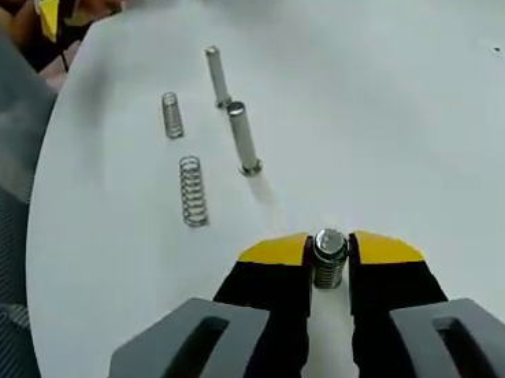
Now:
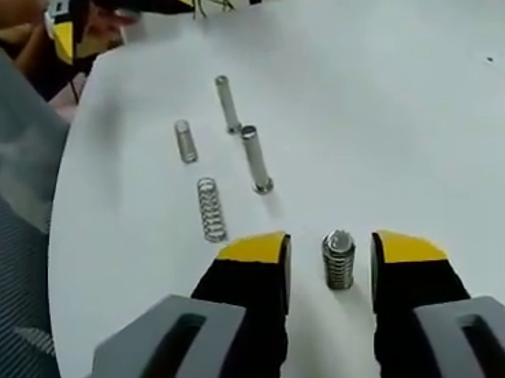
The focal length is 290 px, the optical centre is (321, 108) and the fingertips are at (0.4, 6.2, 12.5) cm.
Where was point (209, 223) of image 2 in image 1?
[190, 206]
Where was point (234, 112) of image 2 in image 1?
[224, 86]
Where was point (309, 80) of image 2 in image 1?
[307, 56]
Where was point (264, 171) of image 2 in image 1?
[253, 152]
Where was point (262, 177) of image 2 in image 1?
[249, 158]
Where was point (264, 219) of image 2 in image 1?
[250, 204]
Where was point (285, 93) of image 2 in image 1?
[280, 68]
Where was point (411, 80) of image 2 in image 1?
[413, 64]
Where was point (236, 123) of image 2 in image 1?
[225, 98]
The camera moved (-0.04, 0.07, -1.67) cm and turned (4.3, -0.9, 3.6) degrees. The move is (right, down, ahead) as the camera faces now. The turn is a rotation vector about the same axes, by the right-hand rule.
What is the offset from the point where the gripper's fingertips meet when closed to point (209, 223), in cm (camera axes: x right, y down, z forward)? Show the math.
In image 1: (190, 206)
Lens distortion: too large to triangulate
Estimated depth ~ 19.0 cm
Right of the camera ~ -8.2 cm
Down from the camera ~ 8.5 cm
Offset = (right, down, depth) - fingertips = (-8.2, 8.5, 19.0) - (0.4, 6.2, 12.5) = (-8.6, 2.3, 6.5) cm
Would closing now pinch that exact spot? no
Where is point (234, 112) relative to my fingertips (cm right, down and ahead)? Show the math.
In image 1: (224, 86)
Lens distortion: small
Without the rotation = (224, 86) rotated by (-4.3, 0.9, -3.6) degrees = (229, 114)
Disparity in x = 229 - 234 = -5 px, too small to triangulate
Estimated depth ~ 26.8 cm
Right of the camera ~ -8.2 cm
Down from the camera ~ 0.4 cm
Offset = (right, down, depth) - fingertips = (-8.2, 0.4, 26.8) - (0.4, 6.2, 12.5) = (-8.6, -5.8, 14.3) cm
Would closing now pinch that exact spot? no
